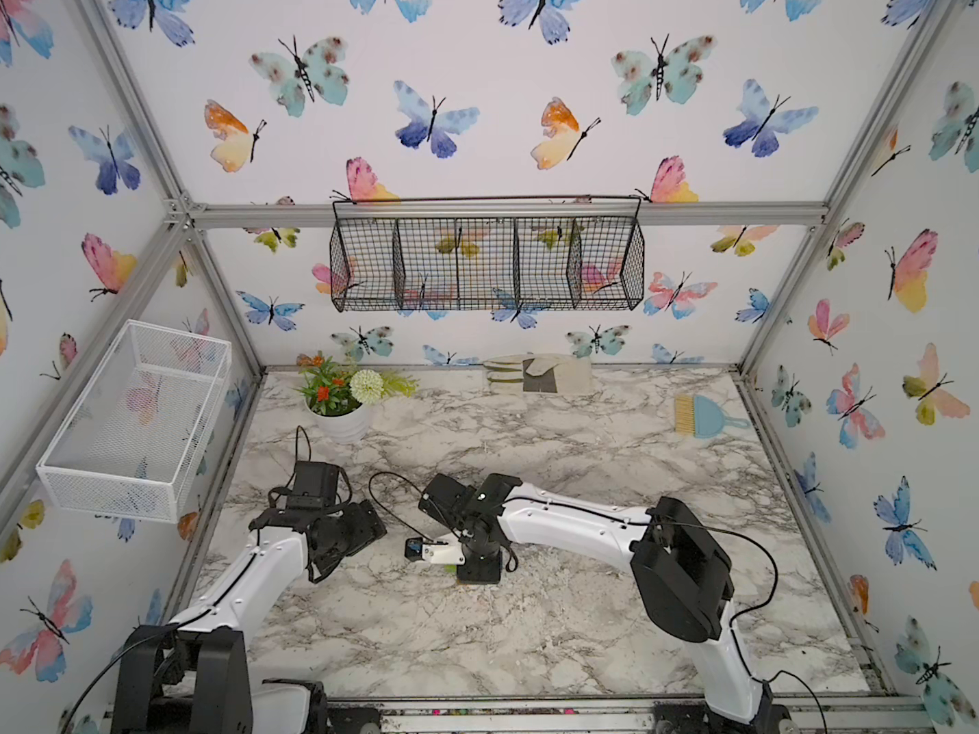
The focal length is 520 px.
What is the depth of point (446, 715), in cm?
78.1
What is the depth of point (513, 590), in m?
0.896
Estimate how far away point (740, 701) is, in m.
0.613
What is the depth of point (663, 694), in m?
0.801
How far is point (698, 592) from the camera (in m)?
0.515
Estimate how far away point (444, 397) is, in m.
1.182
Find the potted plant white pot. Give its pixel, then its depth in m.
(353, 424), 1.047 m
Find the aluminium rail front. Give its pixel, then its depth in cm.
(623, 729), 76.5 cm
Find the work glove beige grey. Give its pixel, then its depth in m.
(562, 373), 1.226 m
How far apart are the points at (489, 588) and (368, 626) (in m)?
0.211
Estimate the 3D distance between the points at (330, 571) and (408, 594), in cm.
16.5
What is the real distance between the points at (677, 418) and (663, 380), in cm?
11.9
